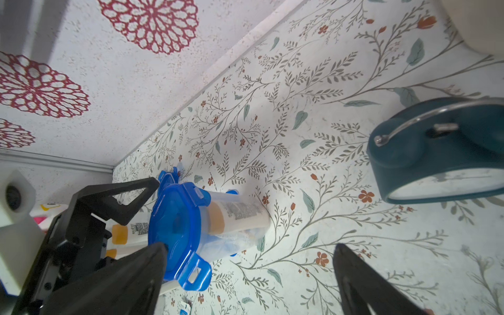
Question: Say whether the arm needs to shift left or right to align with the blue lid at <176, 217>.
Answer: left

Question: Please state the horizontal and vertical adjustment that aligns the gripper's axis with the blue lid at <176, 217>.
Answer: 77 mm left, then 46 mm down

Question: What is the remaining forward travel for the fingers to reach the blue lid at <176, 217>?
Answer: 71 mm

